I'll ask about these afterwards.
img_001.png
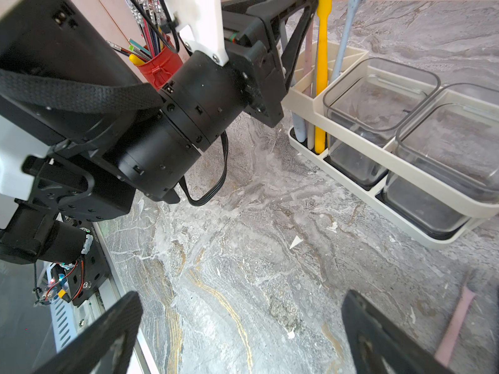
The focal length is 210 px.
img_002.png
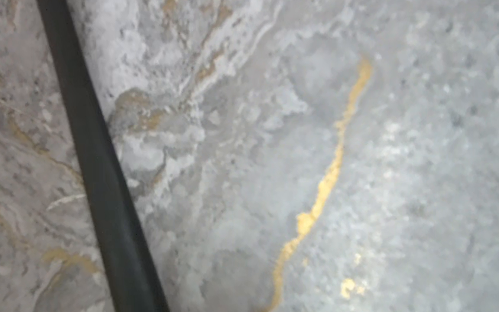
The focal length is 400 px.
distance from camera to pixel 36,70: 8 cm
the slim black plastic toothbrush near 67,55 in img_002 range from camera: 8 cm
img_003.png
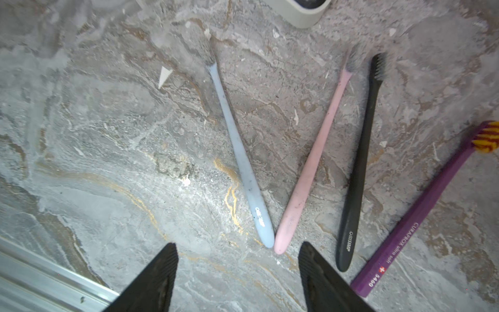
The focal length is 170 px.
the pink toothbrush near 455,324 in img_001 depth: 20 cm
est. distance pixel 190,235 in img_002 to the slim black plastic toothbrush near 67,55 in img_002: 5 cm
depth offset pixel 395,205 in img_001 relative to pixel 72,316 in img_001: -10 cm
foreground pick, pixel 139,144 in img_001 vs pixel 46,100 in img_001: pixel 46,100 in img_001
